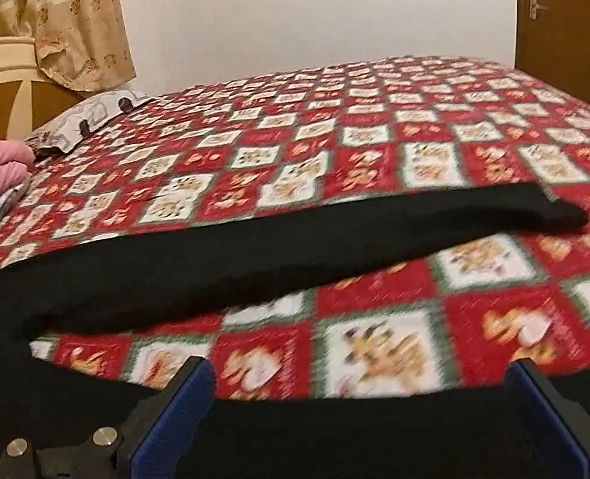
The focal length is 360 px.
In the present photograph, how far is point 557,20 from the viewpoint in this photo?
66.48 inches

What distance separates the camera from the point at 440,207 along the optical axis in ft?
1.126

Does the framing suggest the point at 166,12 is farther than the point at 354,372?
Yes

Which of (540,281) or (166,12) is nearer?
(540,281)

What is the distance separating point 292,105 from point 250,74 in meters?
1.644

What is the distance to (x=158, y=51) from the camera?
2174 mm

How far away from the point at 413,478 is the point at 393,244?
8.15 inches

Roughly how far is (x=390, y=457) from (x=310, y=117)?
2.361 ft

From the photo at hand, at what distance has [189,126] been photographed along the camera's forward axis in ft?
2.870

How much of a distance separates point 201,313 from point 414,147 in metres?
0.394

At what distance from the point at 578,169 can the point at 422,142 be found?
0.826ft

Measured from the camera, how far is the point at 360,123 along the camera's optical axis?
645mm

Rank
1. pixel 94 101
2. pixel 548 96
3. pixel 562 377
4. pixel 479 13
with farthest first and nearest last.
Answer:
1. pixel 479 13
2. pixel 94 101
3. pixel 548 96
4. pixel 562 377

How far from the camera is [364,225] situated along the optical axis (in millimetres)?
355

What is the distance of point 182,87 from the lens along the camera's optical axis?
2.327m

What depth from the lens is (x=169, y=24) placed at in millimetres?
2057

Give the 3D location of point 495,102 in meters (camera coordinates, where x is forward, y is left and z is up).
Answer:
(0.696, -0.448, 0.326)

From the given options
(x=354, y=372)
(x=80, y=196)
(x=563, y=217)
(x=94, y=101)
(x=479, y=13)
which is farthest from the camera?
(x=479, y=13)

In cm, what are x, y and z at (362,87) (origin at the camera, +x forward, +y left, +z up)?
(96.1, -18.0, 44.1)

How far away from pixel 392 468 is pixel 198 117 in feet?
3.122

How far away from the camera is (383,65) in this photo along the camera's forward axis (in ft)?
4.218

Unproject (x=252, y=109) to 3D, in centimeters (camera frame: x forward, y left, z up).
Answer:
(88.1, 11.8, 33.0)
